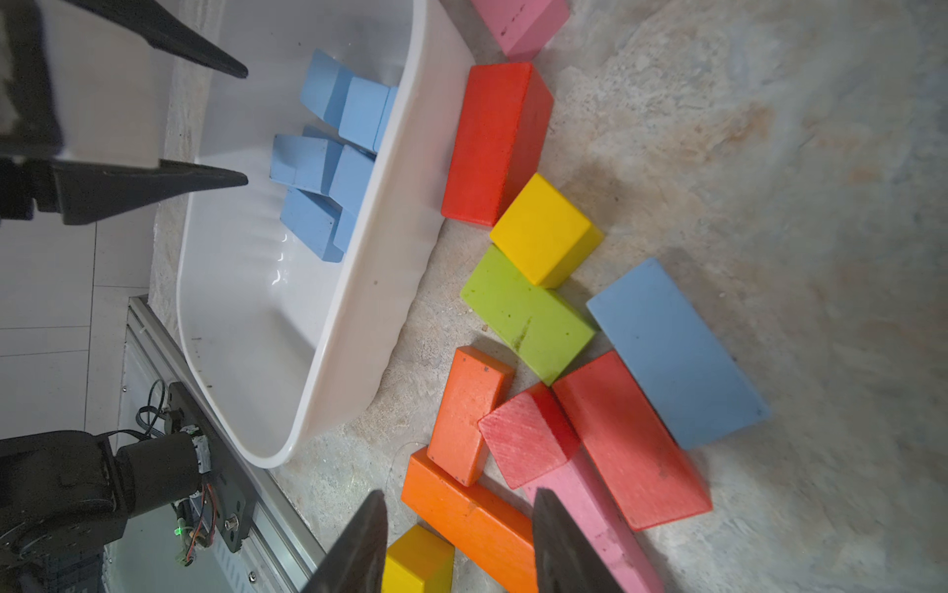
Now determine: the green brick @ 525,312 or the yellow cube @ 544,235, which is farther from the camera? The green brick, it's more distant.
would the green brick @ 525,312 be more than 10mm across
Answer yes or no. Yes
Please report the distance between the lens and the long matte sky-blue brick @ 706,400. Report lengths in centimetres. It's 12cm away.
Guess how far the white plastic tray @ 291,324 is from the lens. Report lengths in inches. 11in from the camera.
